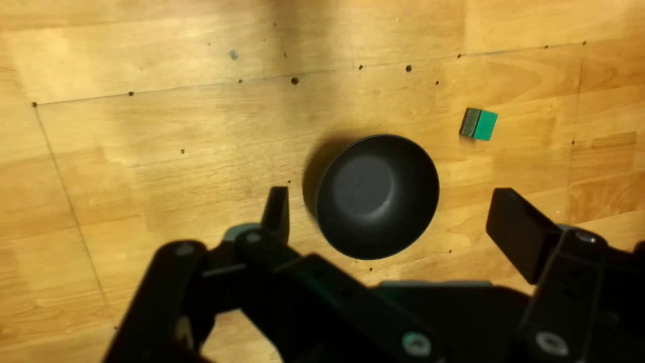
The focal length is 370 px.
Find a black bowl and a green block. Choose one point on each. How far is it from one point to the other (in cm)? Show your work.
Black bowl: at (363, 188), depth ≈ 52.2 cm
Green block: at (478, 124), depth ≈ 51.9 cm
Difference in the image plane ≈ 18.6 cm
Depth difference = 52.2 - 51.9 = 0.3 cm
Distance = sqrt(difference in the image plane^2 + depth difference^2) = sqrt(18.6^2 + 0.3^2) = 18.6 cm
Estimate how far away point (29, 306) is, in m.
0.460
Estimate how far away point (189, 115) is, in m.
0.453
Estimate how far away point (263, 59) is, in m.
0.457
